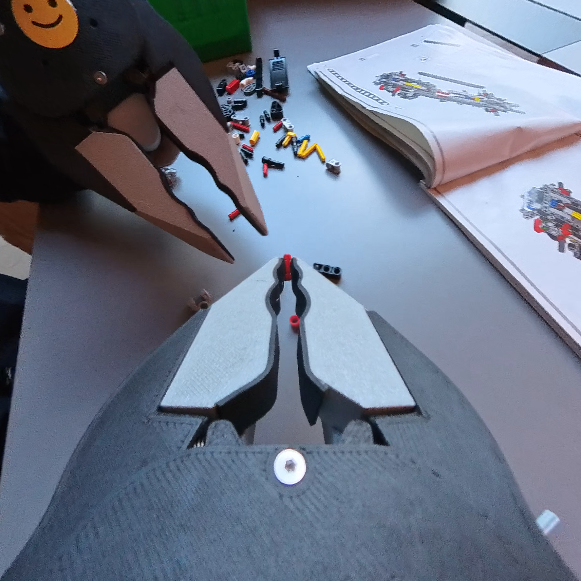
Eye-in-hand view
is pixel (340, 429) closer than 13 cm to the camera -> yes
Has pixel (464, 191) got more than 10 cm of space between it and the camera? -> yes
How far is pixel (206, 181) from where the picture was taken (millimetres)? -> roughly 275 mm
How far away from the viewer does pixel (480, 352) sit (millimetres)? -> roughly 171 mm
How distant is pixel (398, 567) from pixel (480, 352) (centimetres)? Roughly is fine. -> roughly 17 cm
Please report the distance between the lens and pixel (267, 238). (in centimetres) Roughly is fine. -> roughly 23 cm
